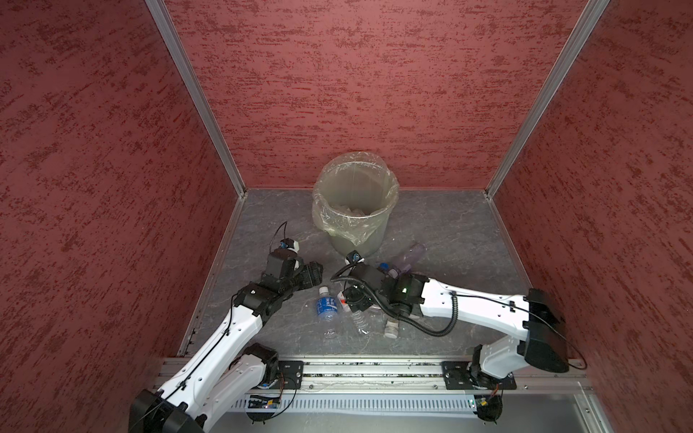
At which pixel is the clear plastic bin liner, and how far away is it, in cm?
(353, 191), 102.4 cm
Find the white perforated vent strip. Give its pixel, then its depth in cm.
(236, 405), 56.2 cm
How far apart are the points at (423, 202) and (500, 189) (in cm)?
36.8
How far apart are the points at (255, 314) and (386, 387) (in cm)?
46.5
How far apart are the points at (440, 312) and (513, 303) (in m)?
0.127
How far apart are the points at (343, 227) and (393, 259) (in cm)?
30.2
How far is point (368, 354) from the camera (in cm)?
80.4
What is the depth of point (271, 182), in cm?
125.0
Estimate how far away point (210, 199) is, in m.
1.025
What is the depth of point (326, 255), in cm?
103.4
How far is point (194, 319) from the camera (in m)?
0.919
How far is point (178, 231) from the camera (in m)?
0.841
